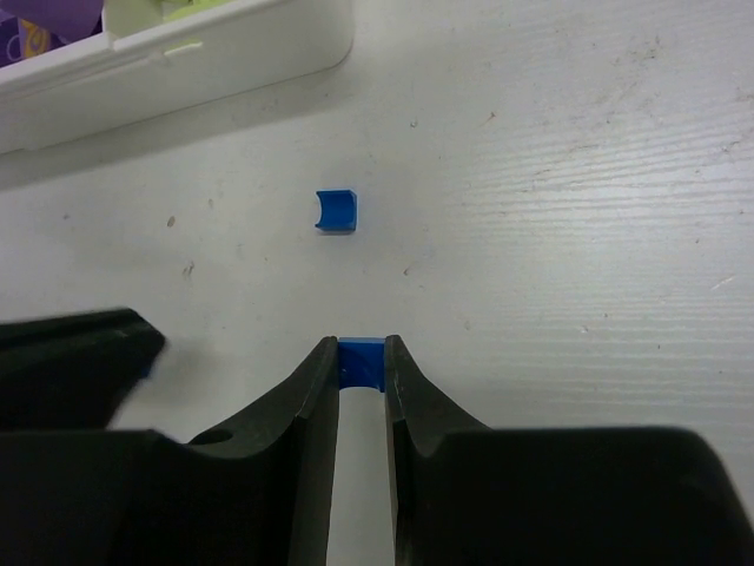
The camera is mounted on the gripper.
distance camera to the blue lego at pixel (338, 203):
20.4 centimetres
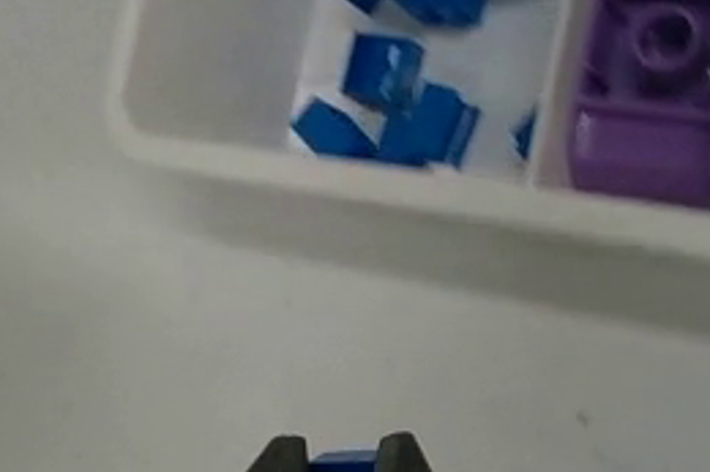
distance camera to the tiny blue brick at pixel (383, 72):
25.5 centimetres
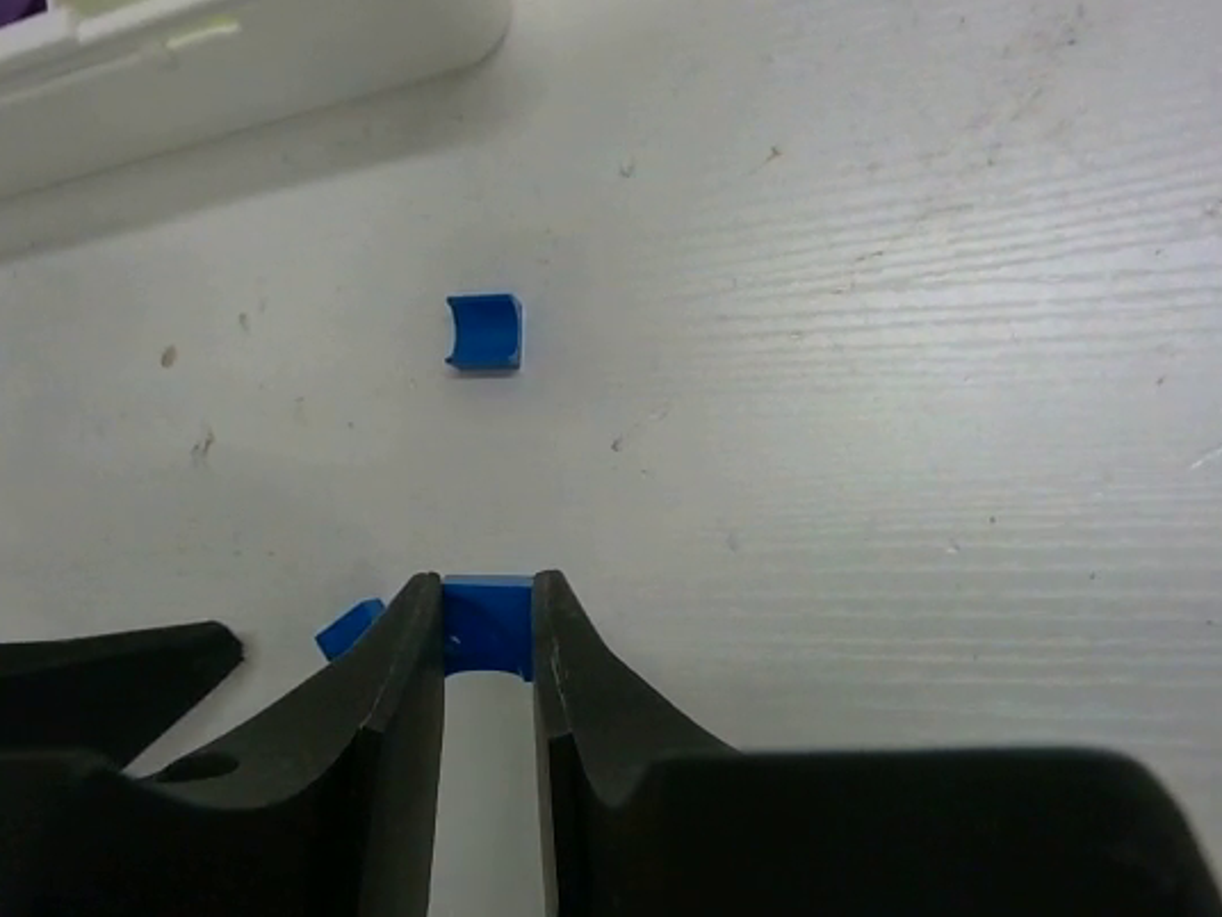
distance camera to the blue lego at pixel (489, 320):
21.2 centimetres
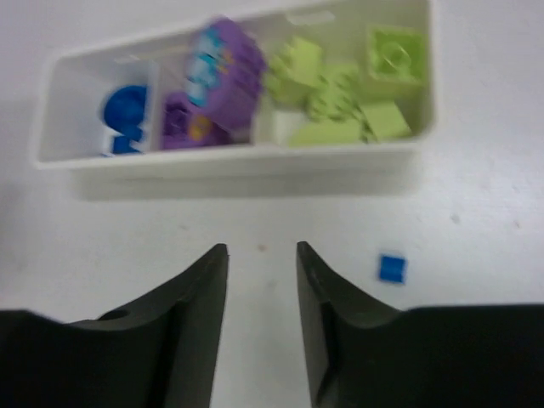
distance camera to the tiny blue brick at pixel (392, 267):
21.2 centimetres
